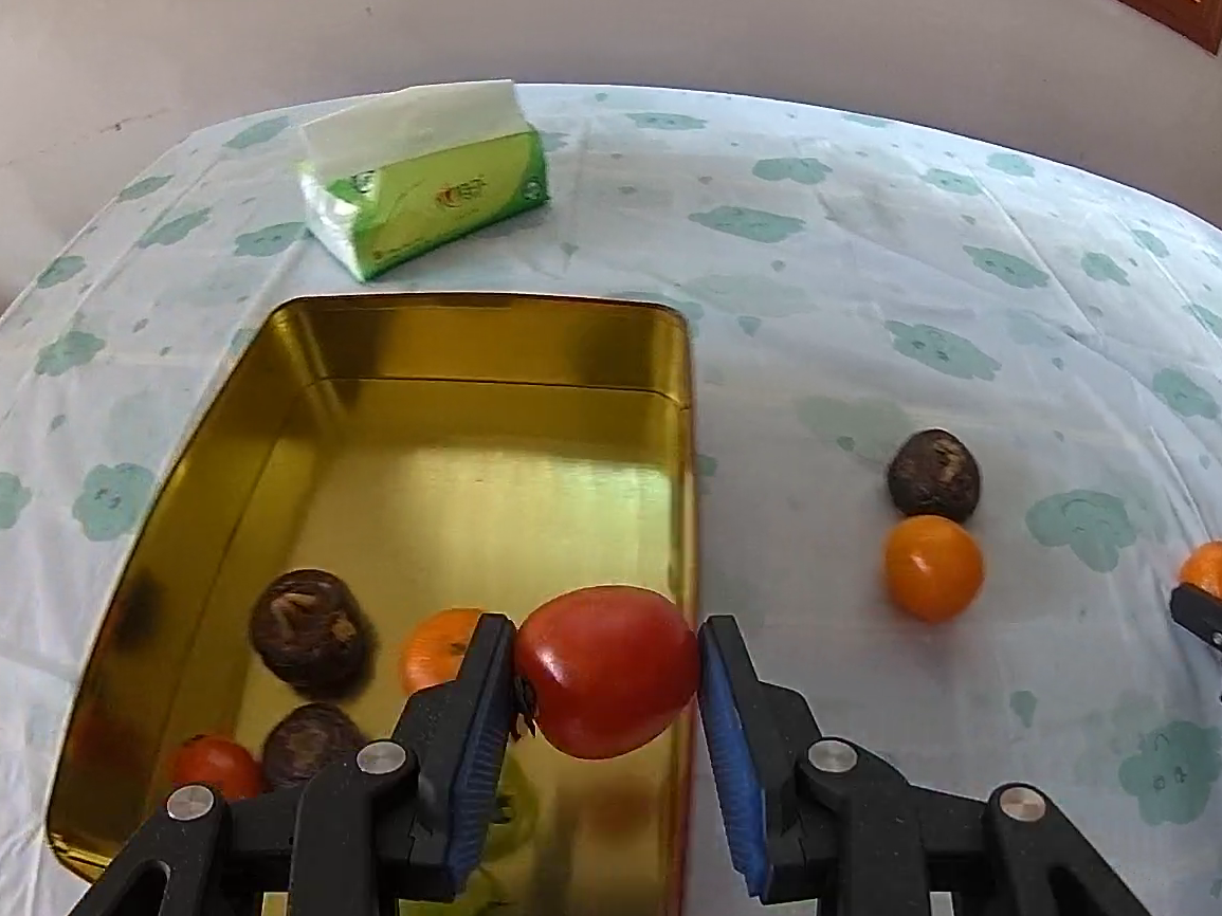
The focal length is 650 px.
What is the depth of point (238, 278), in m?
0.353
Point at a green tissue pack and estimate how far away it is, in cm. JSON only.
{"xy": [429, 178], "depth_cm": 32.7}
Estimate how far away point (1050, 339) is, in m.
0.324
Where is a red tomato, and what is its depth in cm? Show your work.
Pixel: (611, 670)
Edges: (533, 696), (695, 638)
Size in the image = √((695 − 533)² + (696 − 638)²) = 172 px
Real size ≈ 3.0 cm
Depth = focal length × real size / size in the image = 650 × 3.0 / 172 = 11.3 cm
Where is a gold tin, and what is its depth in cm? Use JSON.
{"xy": [444, 426], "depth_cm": 27.0}
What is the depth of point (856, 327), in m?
0.320
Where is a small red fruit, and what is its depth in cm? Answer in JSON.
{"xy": [217, 765], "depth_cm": 15.2}
